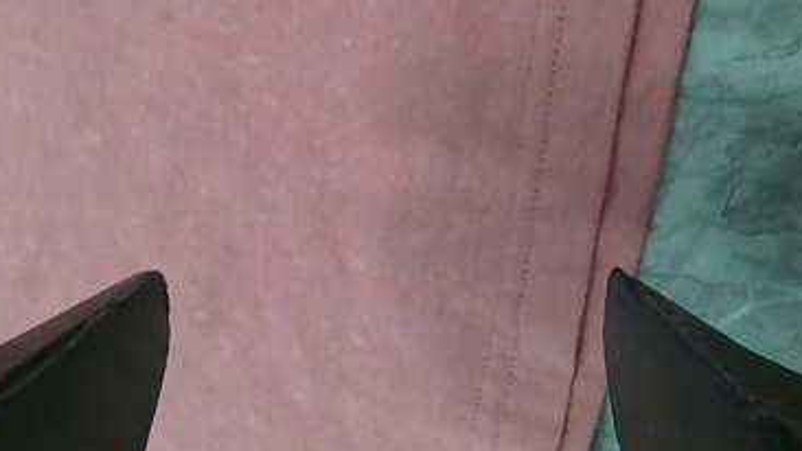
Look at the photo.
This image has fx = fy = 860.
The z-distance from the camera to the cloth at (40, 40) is 0.216 metres.
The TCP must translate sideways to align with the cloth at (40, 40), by 0.089 metres to the left.
